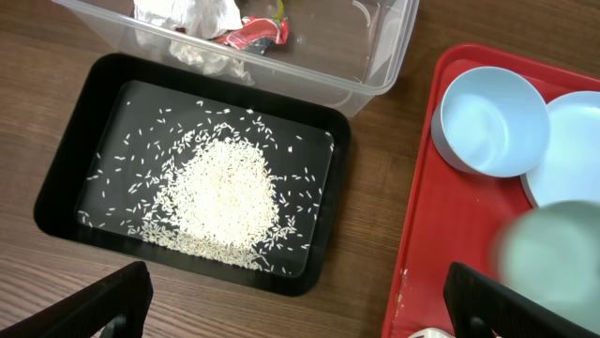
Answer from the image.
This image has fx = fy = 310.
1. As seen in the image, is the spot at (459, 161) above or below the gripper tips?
The spot at (459, 161) appears above the gripper tips in the image.
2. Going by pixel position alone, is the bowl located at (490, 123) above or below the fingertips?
In the camera image, the bowl located at (490, 123) is above the fingertips.
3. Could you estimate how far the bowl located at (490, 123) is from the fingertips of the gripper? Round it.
Around 36 centimeters to the bowl located at (490, 123).
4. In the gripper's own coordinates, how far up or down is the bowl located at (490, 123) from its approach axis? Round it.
Shift 4 centimeters down.
